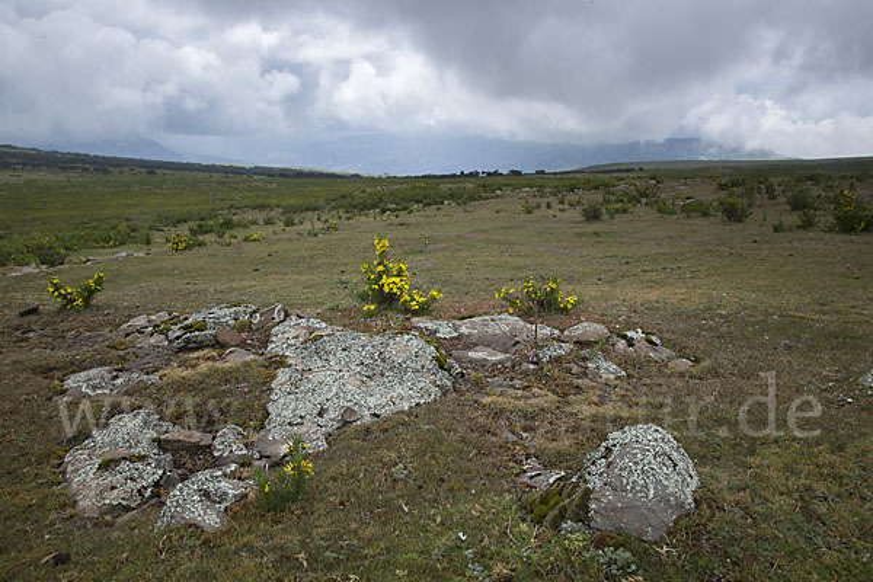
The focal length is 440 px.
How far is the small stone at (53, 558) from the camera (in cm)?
385.5
